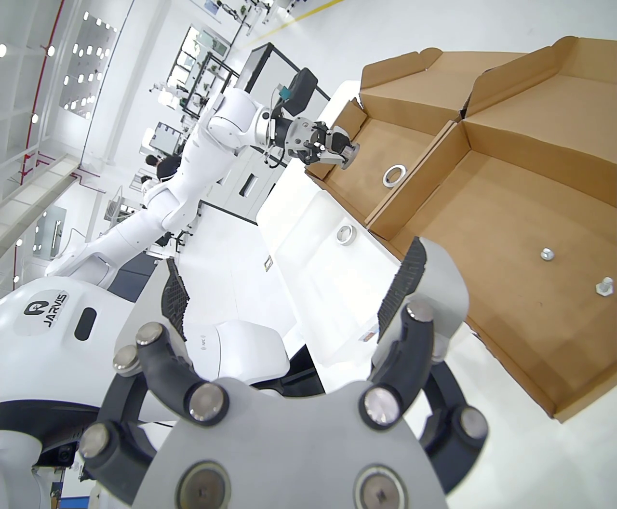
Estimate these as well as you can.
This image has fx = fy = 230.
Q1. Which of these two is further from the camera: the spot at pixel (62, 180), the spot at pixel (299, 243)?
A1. Looks like the spot at pixel (62, 180).

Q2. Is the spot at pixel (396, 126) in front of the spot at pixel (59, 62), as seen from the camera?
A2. yep

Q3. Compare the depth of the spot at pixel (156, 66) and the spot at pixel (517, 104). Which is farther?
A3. That would be the spot at pixel (156, 66).

